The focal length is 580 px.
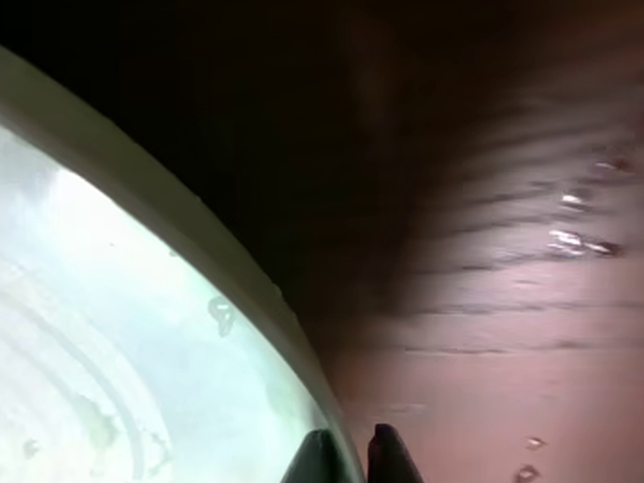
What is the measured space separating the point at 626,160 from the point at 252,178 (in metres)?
0.054

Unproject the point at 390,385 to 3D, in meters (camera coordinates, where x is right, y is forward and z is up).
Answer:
(0.014, 0.115, -0.029)

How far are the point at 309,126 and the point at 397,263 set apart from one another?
27 mm

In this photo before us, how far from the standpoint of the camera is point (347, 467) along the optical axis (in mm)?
80

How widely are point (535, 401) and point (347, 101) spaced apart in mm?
67

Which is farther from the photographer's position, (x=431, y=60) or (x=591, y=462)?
(x=591, y=462)

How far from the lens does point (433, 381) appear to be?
111mm

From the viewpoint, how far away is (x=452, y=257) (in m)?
0.093

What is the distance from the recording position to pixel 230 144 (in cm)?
9.0

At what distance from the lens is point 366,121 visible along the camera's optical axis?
0.082 meters

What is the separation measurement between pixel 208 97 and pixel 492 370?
0.068 meters

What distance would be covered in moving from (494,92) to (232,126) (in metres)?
0.038

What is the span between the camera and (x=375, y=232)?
0.307 feet

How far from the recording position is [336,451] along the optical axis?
8.3cm

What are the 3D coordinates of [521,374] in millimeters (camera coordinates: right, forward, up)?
(37, 104, -24)

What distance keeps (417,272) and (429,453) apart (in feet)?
0.169

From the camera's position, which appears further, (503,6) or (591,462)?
(591,462)

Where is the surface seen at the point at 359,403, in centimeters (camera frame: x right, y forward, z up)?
(0.8, 12.1, -3.4)

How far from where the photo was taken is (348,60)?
78mm

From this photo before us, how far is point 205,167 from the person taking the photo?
0.311 feet

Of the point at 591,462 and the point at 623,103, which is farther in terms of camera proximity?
the point at 591,462
